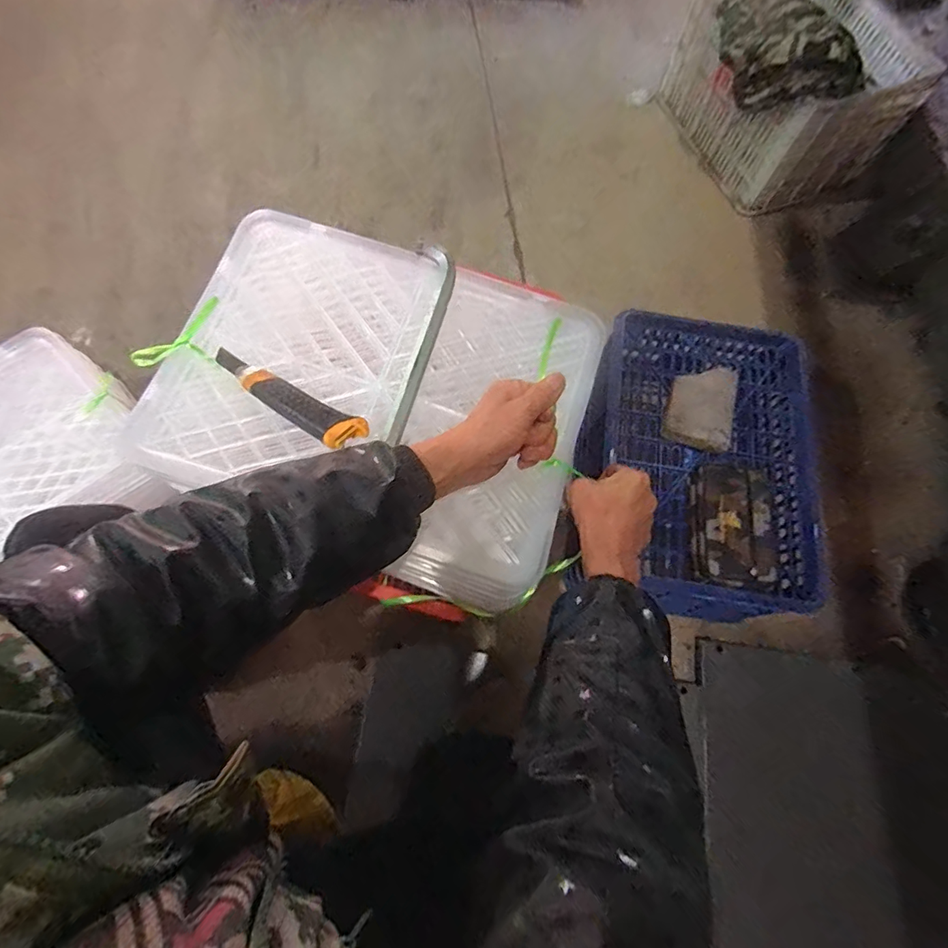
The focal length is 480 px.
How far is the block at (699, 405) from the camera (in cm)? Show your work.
Edge pixels: (714, 367), (714, 453)
Actual span across the view ≈ 13.5 cm
Span in the image = 453 - 367 = 86 px
Depth = focal length × actual span / span in the image = 480 × 13.5 / 86 = 75.3 cm
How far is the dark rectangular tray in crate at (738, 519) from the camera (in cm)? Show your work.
Edge pixels: (731, 463), (731, 588)
Actual span across the view ≈ 17.7 cm
Span in the image = 588 - 463 = 125 px
Depth = focal length × actual span / span in the image = 480 × 17.7 / 125 = 68.0 cm
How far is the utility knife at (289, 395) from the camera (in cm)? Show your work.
Edge pixels: (214, 360), (367, 437)
Actual span across the view ≈ 16.8 cm
Span in the image = √((367 - 214)² + (437 - 360)²) = 171 px
Depth = focal length × actual span / span in the image = 480 × 16.8 / 171 = 47.2 cm
